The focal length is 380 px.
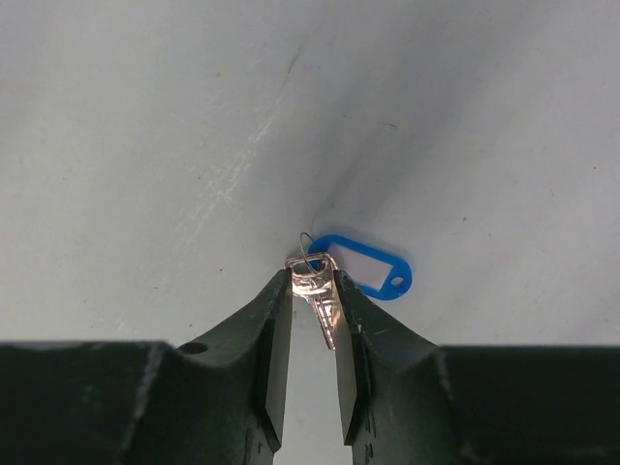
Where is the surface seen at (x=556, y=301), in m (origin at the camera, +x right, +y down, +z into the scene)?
(0.118, 0.032, 0.182)

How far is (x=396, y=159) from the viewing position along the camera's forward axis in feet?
0.526

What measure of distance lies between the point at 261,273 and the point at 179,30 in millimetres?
105

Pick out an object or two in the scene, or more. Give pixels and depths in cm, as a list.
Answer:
- silver key [319,294]: 17.5 cm
- blue tag [370,266]: 17.5 cm

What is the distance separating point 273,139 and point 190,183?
41 mm

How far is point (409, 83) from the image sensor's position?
0.151 meters

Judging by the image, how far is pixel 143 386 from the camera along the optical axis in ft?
0.106

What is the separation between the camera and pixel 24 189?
0.163m

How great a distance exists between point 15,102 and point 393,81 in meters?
0.153

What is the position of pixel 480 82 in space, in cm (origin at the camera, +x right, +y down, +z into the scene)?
(6.7, -6.1, 15.1)

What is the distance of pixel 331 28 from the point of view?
145 millimetres

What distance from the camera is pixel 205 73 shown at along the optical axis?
0.149 m

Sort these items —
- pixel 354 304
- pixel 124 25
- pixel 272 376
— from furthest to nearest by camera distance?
1. pixel 124 25
2. pixel 354 304
3. pixel 272 376

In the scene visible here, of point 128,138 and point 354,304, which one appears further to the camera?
point 128,138

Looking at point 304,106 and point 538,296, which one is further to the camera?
point 538,296

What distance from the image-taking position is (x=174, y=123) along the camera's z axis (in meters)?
0.155

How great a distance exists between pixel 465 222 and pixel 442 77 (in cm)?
6.3

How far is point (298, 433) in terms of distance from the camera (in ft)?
0.683
